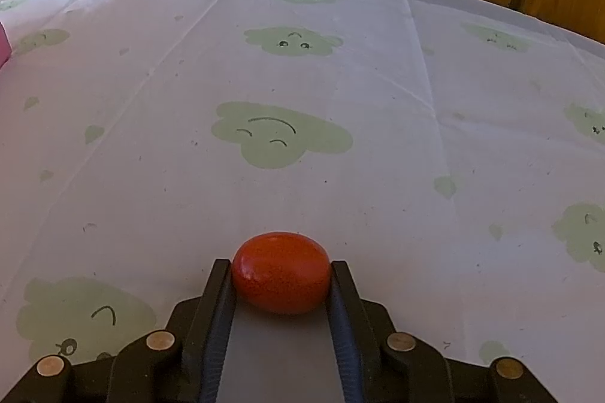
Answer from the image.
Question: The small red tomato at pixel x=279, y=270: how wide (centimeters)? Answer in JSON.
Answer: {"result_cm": 3.0}

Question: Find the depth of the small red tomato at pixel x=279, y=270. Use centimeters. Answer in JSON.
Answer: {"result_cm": 10.7}

